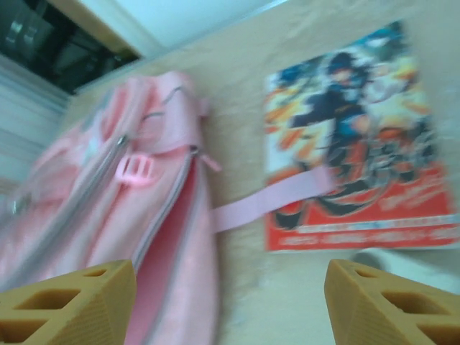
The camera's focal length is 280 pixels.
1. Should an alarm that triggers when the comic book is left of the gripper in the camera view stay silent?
yes
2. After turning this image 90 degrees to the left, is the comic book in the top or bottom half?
top
